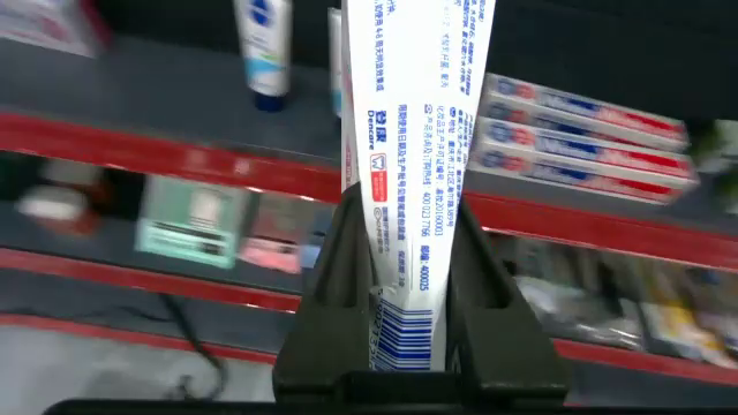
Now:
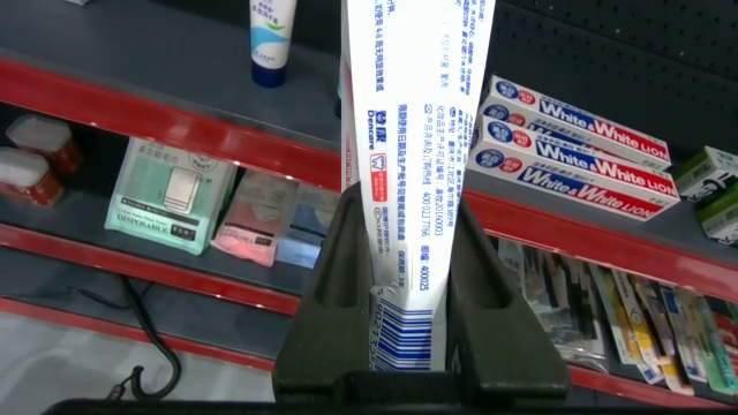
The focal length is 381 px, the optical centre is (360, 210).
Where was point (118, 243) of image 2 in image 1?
[152, 264]
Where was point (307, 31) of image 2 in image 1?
[305, 53]
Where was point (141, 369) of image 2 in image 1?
[188, 377]
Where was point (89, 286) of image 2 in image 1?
[132, 303]
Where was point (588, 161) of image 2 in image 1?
[594, 152]
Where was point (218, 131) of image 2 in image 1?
[230, 162]
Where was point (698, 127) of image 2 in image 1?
[717, 94]
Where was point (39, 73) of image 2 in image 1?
[65, 126]
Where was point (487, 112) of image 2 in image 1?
[487, 112]
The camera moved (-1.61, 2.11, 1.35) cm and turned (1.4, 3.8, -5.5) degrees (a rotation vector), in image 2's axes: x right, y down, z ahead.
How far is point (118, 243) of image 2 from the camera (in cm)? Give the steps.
In image 1: (152, 264)
Lens distortion: small
Corrected for the turn = (152, 264) rotated by (-1.4, -3.8, 5.5) degrees = (112, 254)
Shift in y = 254 - 243 = 11 px
Pixels from centre = 254 - 210 = 44 px
Depth = (focal length * move down - pixels from centre * move ahead) / shift = (381 * 2.11 - 44 * 1.35) / 11 = (803.91 - 59.4) / 11 = 744.51 / 11 = 67.7 cm
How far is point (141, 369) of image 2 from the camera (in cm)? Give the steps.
In image 1: (188, 377)
Lens distortion: small
Corrected for the turn = (188, 377) rotated by (-1.4, -3.8, 5.5) degrees = (138, 375)
Shift in y = 375 - 369 = 6 px, too small to triangulate
Depth: about 96.7 cm
